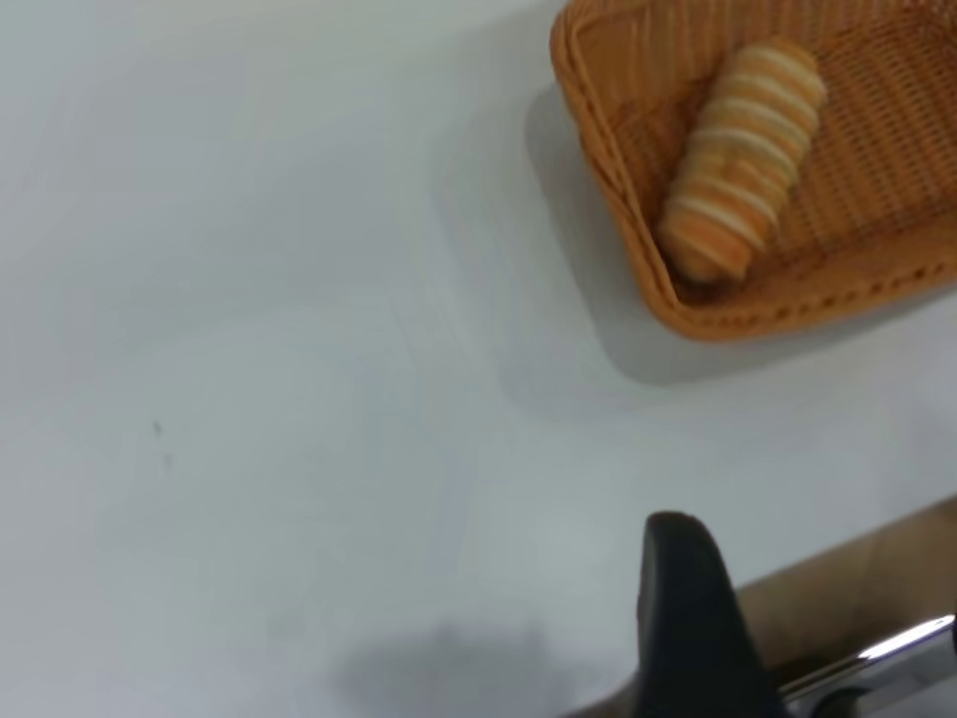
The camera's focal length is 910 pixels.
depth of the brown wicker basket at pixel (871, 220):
21 inches.
